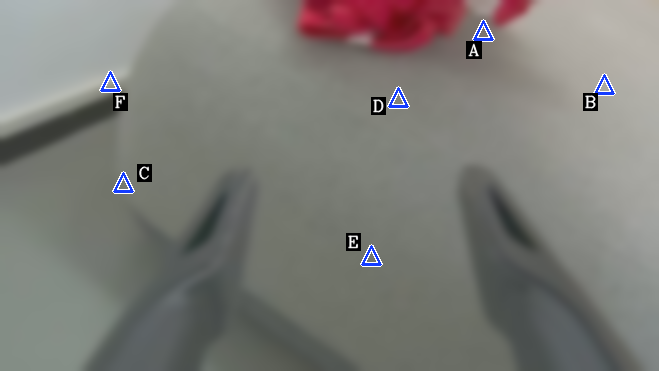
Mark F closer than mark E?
no

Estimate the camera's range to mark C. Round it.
The depth at mark C is 20 inches.

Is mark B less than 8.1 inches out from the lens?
no

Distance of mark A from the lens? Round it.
Mark A is at a depth of 19 inches.

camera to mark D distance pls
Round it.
The photo places mark D at a depth of 15 inches.

